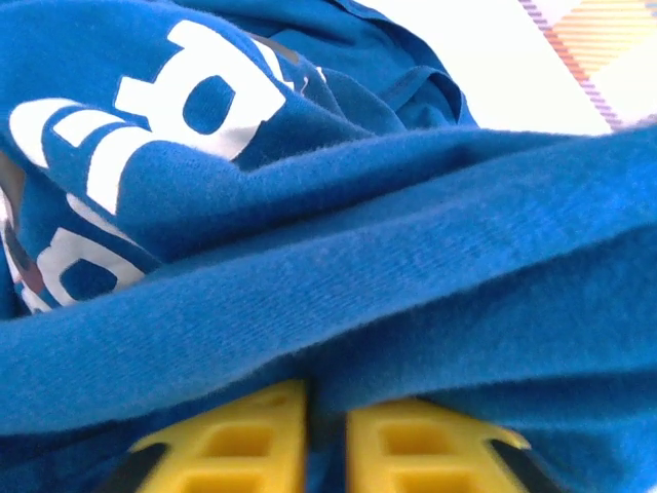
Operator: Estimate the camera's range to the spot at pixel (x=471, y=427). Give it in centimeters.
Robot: 6.7
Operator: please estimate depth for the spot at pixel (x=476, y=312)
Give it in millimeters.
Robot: 60
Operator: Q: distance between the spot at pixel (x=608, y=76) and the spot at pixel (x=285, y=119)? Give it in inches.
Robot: 24.9
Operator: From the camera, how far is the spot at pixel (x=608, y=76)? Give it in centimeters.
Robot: 53.9
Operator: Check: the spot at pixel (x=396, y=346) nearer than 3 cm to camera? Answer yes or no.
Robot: no
